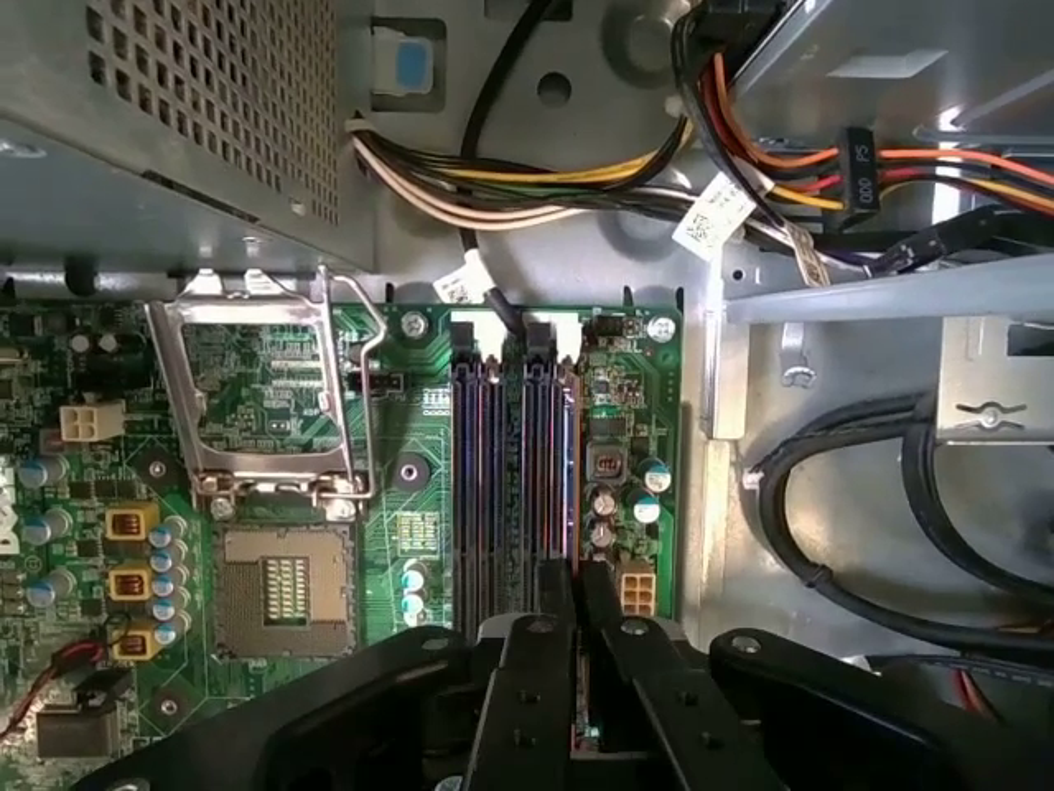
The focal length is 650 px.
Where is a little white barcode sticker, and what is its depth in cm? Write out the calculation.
Pixel: (722, 206)
Edges: (694, 203), (732, 233)
Span in the image = √((732 - 694)² + (233 - 203)²) = 48 px
Physical span ≈ 1.3 cm
Distance from the camera = focal length × physical span / span in the image = 650 × 1.3 / 48 = 17.6 cm
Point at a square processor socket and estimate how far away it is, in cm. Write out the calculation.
Pixel: (284, 602)
Edges: (218, 593), (348, 593)
Span in the image = 348 - 218 = 130 px
Physical span ≈ 4.0 cm
Distance from the camera = focal length × physical span / span in the image = 650 × 4.0 / 130 = 20.0 cm
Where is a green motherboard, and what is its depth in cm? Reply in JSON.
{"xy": [532, 454], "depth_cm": 18.9}
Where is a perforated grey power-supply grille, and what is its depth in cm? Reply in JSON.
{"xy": [236, 74], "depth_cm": 9.9}
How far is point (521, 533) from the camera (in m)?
0.19
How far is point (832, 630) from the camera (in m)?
0.22
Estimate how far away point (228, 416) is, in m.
0.19
